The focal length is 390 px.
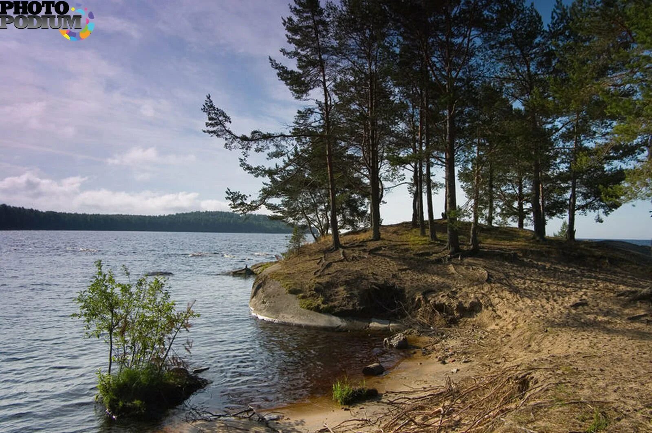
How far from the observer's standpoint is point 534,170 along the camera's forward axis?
22172 mm

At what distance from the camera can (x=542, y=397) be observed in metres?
6.89

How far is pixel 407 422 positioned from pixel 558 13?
2416 cm

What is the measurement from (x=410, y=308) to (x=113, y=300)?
11.6 meters

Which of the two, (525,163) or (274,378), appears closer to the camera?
(274,378)

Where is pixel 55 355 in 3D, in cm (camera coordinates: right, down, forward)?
(-912, 469, 1328)

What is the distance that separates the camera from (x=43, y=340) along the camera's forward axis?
14.9 metres

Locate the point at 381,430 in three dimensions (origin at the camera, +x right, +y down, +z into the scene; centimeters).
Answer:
(97, 373, 686)

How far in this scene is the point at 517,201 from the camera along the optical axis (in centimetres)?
2914

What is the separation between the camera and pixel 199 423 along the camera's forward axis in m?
8.31

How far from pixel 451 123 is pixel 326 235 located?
1755cm

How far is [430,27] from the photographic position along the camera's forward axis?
19.8 meters

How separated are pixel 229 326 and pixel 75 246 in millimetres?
74044

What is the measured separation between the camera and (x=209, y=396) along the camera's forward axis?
32.5 feet

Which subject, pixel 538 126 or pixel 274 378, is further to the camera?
pixel 538 126

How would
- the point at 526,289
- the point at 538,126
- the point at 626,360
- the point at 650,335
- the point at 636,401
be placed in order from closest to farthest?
the point at 636,401
the point at 626,360
the point at 650,335
the point at 526,289
the point at 538,126

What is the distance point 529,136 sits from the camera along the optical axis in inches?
703

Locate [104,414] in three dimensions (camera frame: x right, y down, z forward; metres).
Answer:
(-5.03, 4.49, 8.92)

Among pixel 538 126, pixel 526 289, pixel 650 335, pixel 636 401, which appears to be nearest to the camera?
pixel 636 401

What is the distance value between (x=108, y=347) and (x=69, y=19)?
11389 mm

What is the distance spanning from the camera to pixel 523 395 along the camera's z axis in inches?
289

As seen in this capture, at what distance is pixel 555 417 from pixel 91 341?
15.4 meters

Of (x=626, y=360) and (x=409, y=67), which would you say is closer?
(x=626, y=360)
